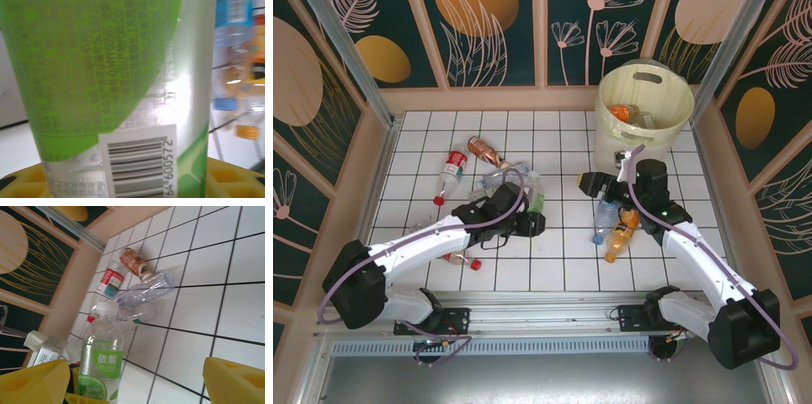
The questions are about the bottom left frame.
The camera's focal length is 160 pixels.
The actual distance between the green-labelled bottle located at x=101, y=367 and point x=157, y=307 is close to 230 mm.
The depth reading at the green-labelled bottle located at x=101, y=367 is 216 mm.
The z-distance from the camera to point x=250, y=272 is 279 mm.
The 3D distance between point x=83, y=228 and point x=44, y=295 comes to 373 mm.
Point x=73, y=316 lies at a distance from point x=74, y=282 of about 172 mm.
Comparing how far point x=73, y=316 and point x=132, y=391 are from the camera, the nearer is point x=132, y=391.
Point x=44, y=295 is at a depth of 725 mm.
